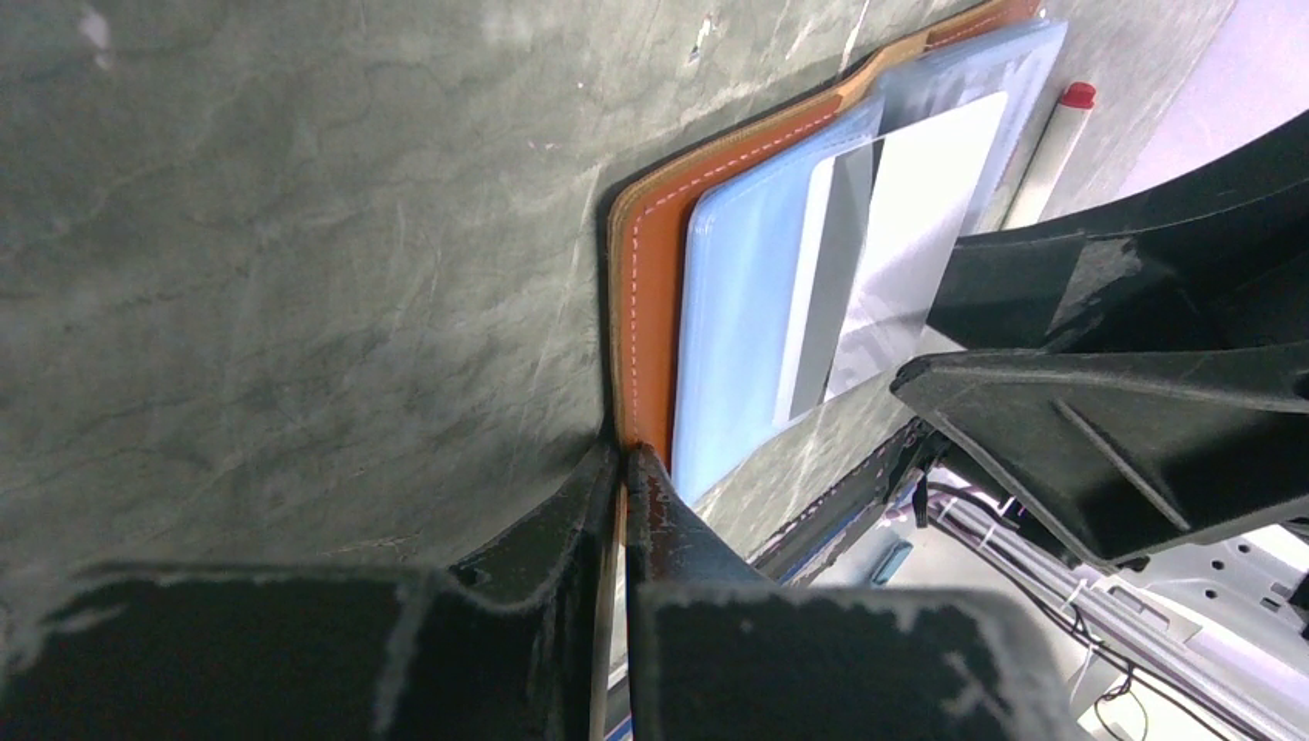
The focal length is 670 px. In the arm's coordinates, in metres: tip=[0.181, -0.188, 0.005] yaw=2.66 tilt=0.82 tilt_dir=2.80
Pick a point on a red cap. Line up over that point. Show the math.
Red cap: at (1079, 96)
Where the gripper would land: (612, 442)
Offset right in the image ~ 0.251 m
Offset up in the image ~ 0.009 m
Image right, in the arm's axes = (cos(yaw), sin(yaw)) = (cos(2.66), sin(2.66)) = (-0.886, 0.463)
Image up, in the arm's axes = (-sin(yaw), cos(yaw)) = (-0.463, -0.886)
Move = offset right * image right + offset up * image up = 0.251 * (-0.886, 0.463) + 0.009 * (-0.463, -0.886) = (-0.227, 0.108) m
New position = tip + move = (0.181, -0.188) + (-0.227, 0.108) = (-0.046, -0.080) m
Length of the move = sqrt((-0.227)**2 + 0.108**2) = 0.251 m
Lined up already (within 0.02 m)? 0.251 >= 0.02, so no
